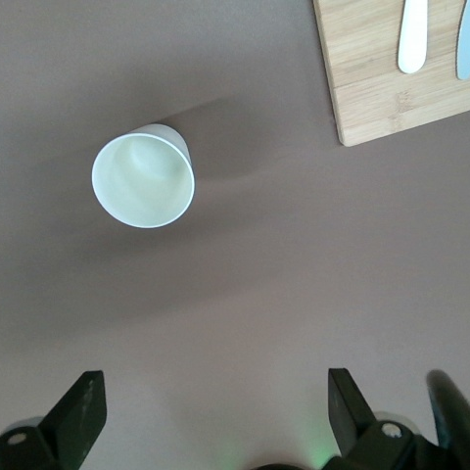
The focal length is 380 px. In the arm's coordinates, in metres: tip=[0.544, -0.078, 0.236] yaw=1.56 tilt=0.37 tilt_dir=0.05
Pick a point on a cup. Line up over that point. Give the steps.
Cup: at (142, 175)
Going straight down, the gripper lands at: (221, 185)
Error right in the picture ≈ -0.074 m
Error up in the picture ≈ 0.014 m
Picture right, in the arm's axes = (cos(yaw), sin(yaw)) = (cos(1.56), sin(1.56)) = (0.011, 1.000)
Picture up, in the arm's axes = (-sin(yaw), cos(yaw)) = (-1.000, 0.011)
Move = error right × picture right + error up × picture up = -0.074 × (0.011, 1.000) + 0.014 × (-1.000, 0.011) = (-0.015, -0.074) m
Goal = tip + move = (0.544, -0.078) + (-0.015, -0.074) = (0.529, -0.152) m
Distance to move = √((-0.015)² + (-0.074)²) = 0.076 m
Already lined up (within 0.02 m)? 0.076 ≥ 0.02, so no
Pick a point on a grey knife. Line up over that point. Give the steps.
Grey knife: at (468, 43)
Going straight down, the gripper lands at: (221, 185)
Error right in the picture ≈ 0.209 m
Error up in the picture ≈ 0.125 m
Picture right, in the arm's axes = (cos(yaw), sin(yaw)) = (cos(1.56), sin(1.56)) = (0.011, 1.000)
Picture up, in the arm's axes = (-sin(yaw), cos(yaw)) = (-1.000, 0.011)
Move = error right × picture right + error up × picture up = 0.209 × (0.011, 1.000) + 0.125 × (-1.000, 0.011) = (-0.123, 0.210) m
Goal = tip + move = (0.544, -0.078) + (-0.123, 0.210) = (0.421, 0.132) m
Distance to move = √((-0.123)² + 0.210²) = 0.243 m
Already lined up (within 0.02 m)? 0.243 ≥ 0.02, so no
